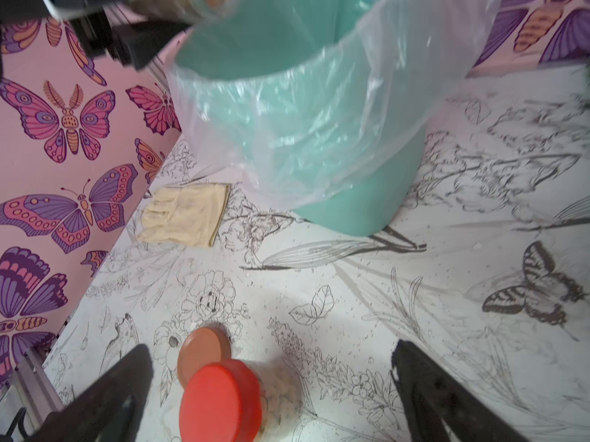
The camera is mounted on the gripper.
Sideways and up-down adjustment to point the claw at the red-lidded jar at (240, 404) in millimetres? Move 27 mm to the left and 127 mm down to align with the red-lidded jar at (240, 404).
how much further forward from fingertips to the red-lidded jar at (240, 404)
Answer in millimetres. Estimated 53 mm.
